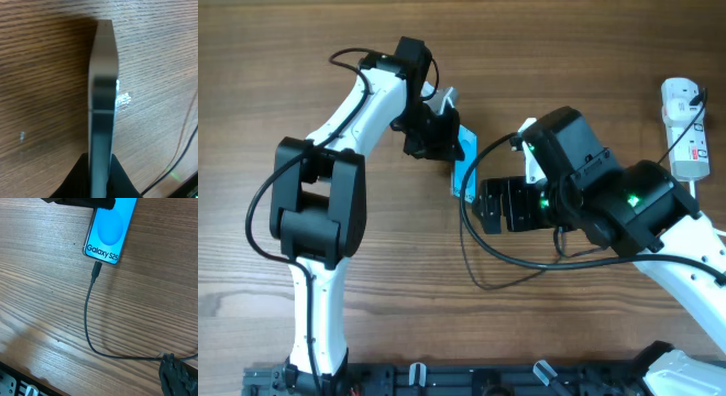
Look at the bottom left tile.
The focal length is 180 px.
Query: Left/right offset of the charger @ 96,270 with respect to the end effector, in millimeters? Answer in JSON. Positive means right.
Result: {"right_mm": 38}
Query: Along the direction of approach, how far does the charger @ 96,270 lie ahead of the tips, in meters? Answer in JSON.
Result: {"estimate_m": 0.234}
